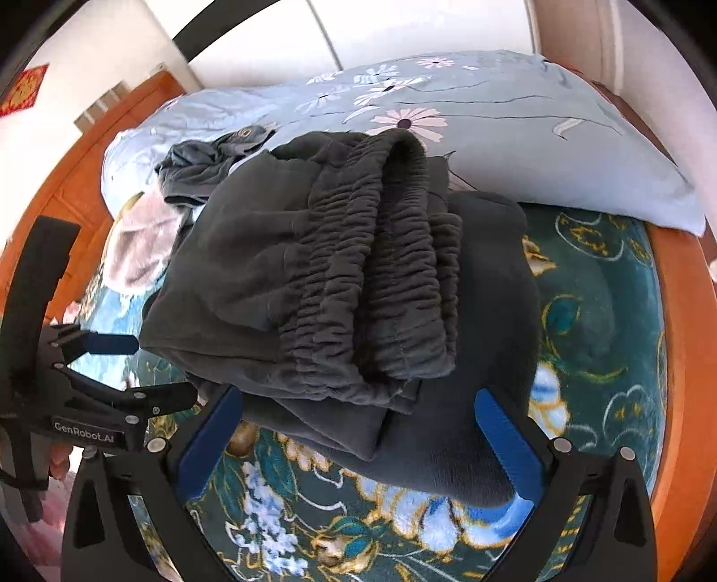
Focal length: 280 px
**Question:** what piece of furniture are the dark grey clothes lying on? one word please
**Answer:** bed

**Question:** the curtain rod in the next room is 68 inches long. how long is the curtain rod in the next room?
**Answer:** 68 inches

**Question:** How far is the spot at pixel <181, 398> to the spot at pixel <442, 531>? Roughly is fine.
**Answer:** about 9 inches

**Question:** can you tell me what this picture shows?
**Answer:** a gripper with blue pads is held over dark grey clothes folded on a bed with a green floral cover and light blue daisy-print bedding.

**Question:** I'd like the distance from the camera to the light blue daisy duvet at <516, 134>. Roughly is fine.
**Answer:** about 10 inches

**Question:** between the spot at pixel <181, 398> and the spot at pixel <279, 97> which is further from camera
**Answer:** the spot at pixel <279, 97>

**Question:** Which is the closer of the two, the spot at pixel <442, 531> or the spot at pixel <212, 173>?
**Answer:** the spot at pixel <442, 531>

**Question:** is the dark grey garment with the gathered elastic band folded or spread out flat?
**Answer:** folded up

